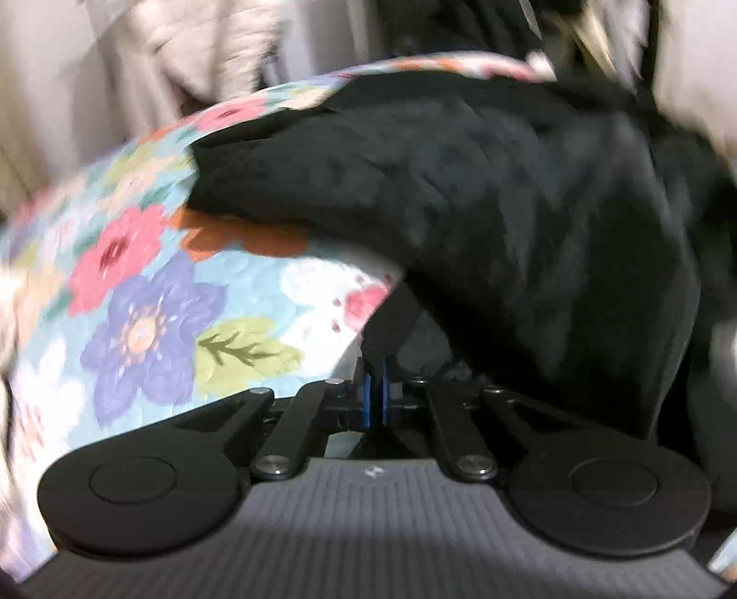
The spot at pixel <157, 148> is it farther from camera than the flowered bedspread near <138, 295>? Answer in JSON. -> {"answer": true}
